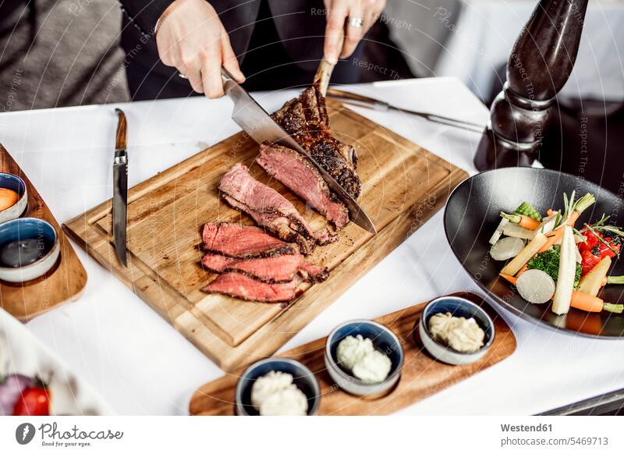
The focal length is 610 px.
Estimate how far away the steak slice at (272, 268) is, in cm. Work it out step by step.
Edge pixels: (205, 268), (327, 268)
Real span ~ 14.7 cm
Span in pixels = 327 - 205 = 122 px
Distance = focal length * real span / span in pixels = 610 * 14.7 / 122 = 73.5 cm
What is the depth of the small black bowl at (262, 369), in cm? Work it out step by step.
Edge pixels: (235, 390), (320, 390)
Real span ~ 8.5 cm
Span in pixels = 320 - 235 = 85 px
Distance = focal length * real span / span in pixels = 610 * 8.5 / 85 = 61.0 cm
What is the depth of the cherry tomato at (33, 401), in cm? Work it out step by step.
Edge pixels: (14, 404), (50, 404)
Real span ~ 3.6 cm
Span in pixels = 50 - 14 = 36 px
Distance = focal length * real span / span in pixels = 610 * 3.6 / 36 = 61.0 cm
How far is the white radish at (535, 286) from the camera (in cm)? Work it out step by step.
Edge pixels: (515, 286), (555, 286)
Real span ~ 4.7 cm
Span in pixels = 555 - 515 = 40 px
Distance = focal length * real span / span in pixels = 610 * 4.7 / 40 = 71.7 cm
